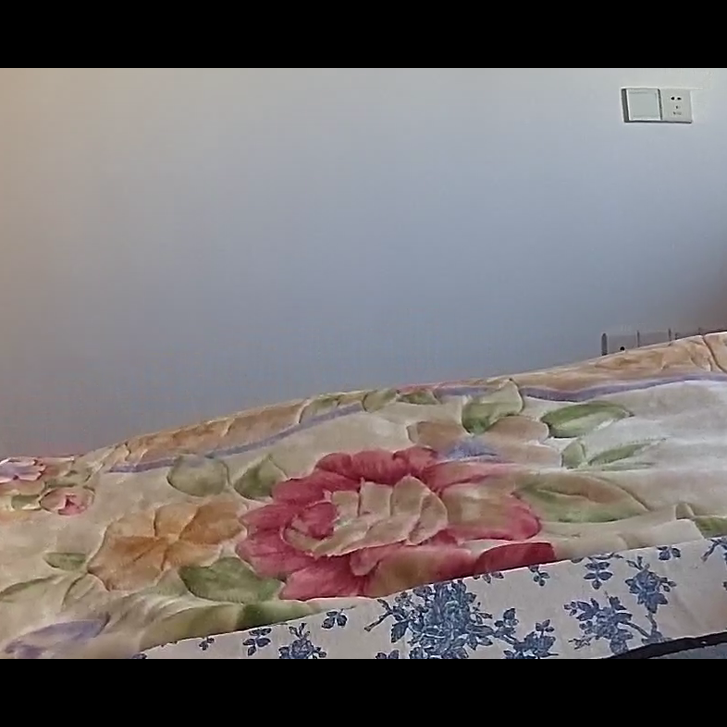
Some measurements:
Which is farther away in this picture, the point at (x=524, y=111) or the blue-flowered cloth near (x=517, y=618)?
The point at (x=524, y=111)
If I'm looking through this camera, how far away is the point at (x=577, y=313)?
5.1 feet
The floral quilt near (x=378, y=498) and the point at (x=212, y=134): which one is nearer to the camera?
The floral quilt near (x=378, y=498)
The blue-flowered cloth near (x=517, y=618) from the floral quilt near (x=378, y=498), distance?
0.8 feet
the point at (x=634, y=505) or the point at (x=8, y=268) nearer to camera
The point at (x=634, y=505)
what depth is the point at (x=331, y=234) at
5.0 feet
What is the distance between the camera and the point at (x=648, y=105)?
4.7 feet
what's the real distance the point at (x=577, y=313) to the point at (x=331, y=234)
1.9 feet
